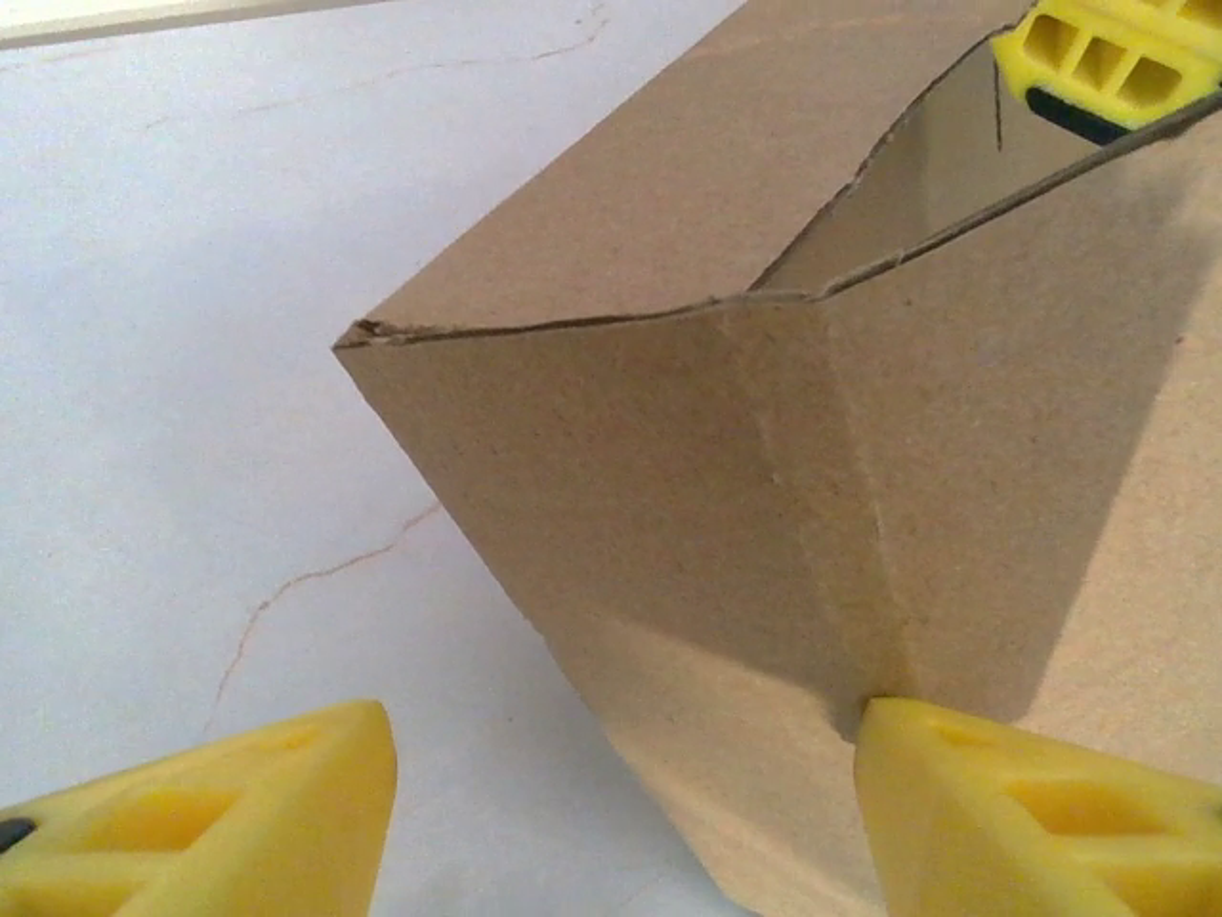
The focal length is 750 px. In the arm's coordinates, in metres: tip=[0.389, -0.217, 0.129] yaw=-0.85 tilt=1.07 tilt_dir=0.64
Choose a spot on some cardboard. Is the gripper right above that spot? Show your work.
Cardboard: at (804, 430)
Spot straight below the gripper: (562, 858)
Gap right in the image ≈ 0.013 m
Gap up in the image ≈ 0.019 m
Image right, in the arm's axes = (cos(yaw), sin(yaw)) = (cos(-0.85), sin(-0.85)) = (0.660, -0.751)
Image up, in the arm's axes = (-sin(yaw), cos(yaw)) = (0.751, 0.660)
Move = gap right · image right + gap up · image up = 0.013 · (0.660, -0.751) + 0.019 · (0.751, 0.660) = (0.023, 0.003) m
Target = tip + move = (0.389, -0.217) + (0.023, 0.003) = (0.412, -0.214) m
Length of the move = √(0.023² + 0.003²) = 0.023 m
Lined up (within 0.02 m)? 0.023 ≥ 0.02, so no
